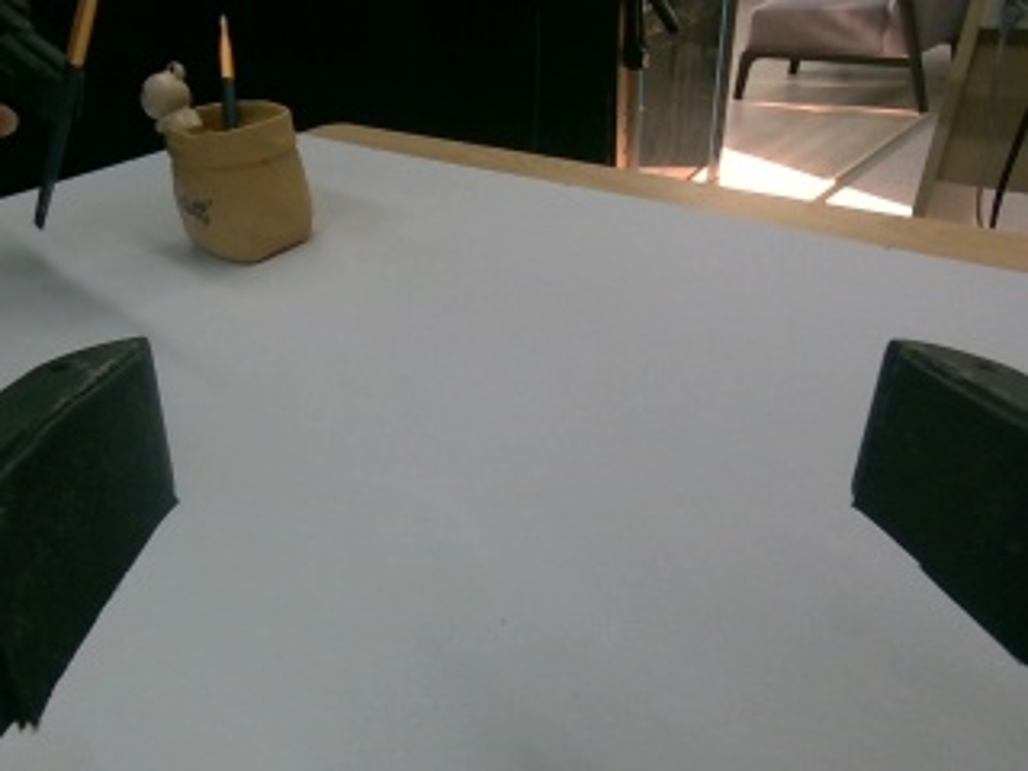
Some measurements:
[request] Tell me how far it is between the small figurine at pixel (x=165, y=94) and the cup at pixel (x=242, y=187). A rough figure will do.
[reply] Around 7 cm
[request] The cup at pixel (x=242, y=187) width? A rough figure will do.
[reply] Around 7 cm
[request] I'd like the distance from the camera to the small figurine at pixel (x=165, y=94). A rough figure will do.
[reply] Around 39 cm
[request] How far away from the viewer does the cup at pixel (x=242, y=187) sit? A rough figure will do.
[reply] Around 39 cm
